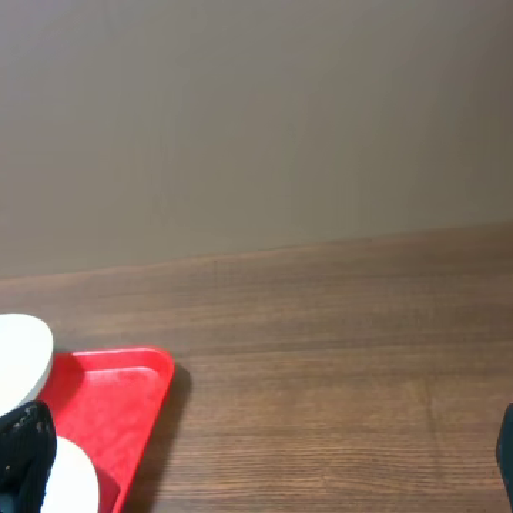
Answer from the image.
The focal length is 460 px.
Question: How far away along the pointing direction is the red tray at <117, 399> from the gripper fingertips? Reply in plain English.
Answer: Around 9.3 inches to go.

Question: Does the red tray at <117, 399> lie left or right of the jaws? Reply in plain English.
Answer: My answer: left.

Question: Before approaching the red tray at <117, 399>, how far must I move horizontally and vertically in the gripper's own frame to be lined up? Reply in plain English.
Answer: Go 5.4 inches to the left and 8.1 inches down.

